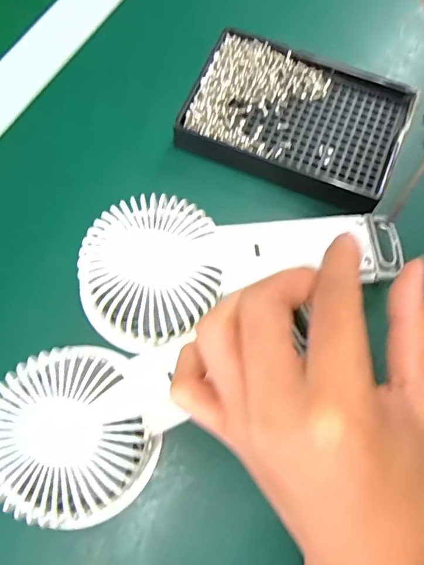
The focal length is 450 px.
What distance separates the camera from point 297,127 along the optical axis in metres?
0.293

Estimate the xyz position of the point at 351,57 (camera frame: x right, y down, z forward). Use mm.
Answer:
(130, -210, 415)

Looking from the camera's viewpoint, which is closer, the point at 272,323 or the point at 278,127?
the point at 272,323

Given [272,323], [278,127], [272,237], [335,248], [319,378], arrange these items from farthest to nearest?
[278,127]
[272,237]
[335,248]
[272,323]
[319,378]

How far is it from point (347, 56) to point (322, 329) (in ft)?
1.154

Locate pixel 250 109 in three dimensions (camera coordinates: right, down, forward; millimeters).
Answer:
(26, -115, 296)

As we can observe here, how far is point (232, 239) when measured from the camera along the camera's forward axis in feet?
0.810

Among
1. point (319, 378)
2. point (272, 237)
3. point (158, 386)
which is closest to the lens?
point (319, 378)

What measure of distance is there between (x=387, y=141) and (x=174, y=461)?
238mm

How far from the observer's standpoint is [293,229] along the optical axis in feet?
0.843

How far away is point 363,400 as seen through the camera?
14.8 cm

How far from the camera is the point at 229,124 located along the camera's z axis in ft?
0.955

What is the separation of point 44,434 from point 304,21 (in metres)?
0.418

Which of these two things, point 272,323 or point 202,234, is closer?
point 272,323

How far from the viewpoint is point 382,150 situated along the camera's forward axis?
0.946 ft

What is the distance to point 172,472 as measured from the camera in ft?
0.789

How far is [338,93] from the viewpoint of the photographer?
0.302m

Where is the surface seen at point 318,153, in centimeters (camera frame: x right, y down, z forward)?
(6.8, -8.3, 28.7)

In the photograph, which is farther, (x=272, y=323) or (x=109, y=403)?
(x=109, y=403)

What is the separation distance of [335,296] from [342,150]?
0.153 m

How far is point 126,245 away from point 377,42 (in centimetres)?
32.2

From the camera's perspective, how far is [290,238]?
0.831 feet

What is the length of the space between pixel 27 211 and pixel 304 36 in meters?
0.306
